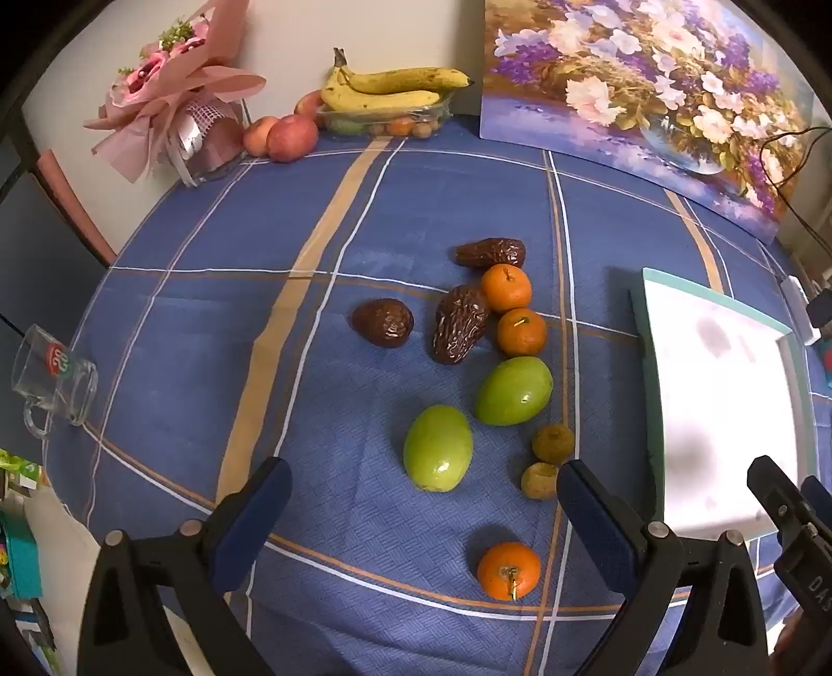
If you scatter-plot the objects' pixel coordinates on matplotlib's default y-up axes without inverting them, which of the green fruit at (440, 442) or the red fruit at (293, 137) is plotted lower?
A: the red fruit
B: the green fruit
A
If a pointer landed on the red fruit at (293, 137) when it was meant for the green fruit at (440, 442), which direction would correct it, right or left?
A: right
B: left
A
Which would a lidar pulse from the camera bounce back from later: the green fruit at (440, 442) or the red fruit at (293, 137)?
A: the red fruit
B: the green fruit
A
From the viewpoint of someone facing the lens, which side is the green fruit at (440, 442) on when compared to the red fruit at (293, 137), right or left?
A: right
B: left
B
